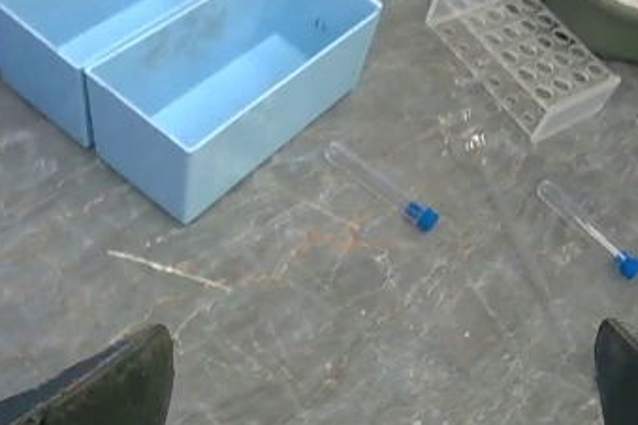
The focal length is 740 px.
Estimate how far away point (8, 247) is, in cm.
39.0
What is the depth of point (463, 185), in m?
0.492
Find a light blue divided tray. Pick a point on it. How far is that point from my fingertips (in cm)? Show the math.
Where the fingertips would meet: pixel (382, 341), depth ~ 14.9 cm
Light blue divided tray: pixel (215, 87), depth ~ 47.7 cm
Ahead = object depth - fingertip depth = 47.7 - 14.9 = 32.8 cm
Right of the fingertips ~ -11.2 cm
Down from the fingertips ~ -12.3 cm
Straight-line distance = sqrt(ahead**2 + right**2 + down**2) = sqrt(32.8**2 + (-11.2)**2 + (-12.3)**2) = 36.8 cm
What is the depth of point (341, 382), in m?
0.398
